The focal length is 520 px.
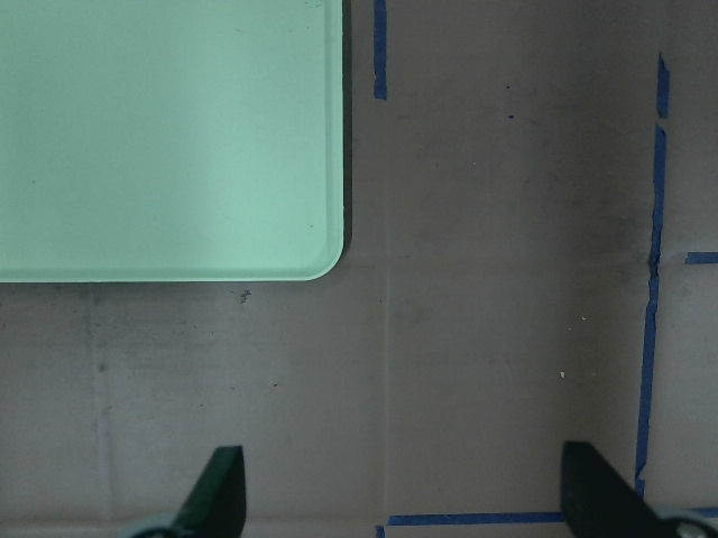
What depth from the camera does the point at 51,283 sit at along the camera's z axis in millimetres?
434

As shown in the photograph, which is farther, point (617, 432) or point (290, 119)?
point (617, 432)

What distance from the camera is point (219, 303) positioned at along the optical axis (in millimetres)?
440

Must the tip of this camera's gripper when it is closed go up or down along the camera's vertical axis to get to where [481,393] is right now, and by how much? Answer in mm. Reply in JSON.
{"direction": "down", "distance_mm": 53}

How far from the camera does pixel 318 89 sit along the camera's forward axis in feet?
1.39

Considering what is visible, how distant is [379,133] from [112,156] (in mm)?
218

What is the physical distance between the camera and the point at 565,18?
16.64 inches

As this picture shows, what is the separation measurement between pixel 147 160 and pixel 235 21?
13.2 centimetres

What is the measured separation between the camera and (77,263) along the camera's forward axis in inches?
16.93

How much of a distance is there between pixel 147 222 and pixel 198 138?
0.08 m

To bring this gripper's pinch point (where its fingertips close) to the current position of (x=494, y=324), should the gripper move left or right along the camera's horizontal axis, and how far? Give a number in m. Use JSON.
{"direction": "right", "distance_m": 0.100}

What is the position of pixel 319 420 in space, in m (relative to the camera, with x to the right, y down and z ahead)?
(-0.041, 0.136, 0.454)

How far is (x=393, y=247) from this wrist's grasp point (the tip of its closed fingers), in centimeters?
29.0

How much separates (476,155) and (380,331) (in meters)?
0.17

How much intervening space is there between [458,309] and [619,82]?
23.2cm

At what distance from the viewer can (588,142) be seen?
435 mm

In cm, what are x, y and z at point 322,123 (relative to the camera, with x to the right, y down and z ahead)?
(-3.6, -11.6, 42.6)

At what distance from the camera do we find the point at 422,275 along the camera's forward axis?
44.3 centimetres

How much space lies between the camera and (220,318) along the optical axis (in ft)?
1.45

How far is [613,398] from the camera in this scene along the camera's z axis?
1.514ft

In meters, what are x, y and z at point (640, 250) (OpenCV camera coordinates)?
(0.236, -0.013, 0.447)

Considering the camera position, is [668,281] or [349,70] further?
[668,281]

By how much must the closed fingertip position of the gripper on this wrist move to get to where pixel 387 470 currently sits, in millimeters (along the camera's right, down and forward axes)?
(9, 123, 302)

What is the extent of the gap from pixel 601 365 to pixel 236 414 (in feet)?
1.06
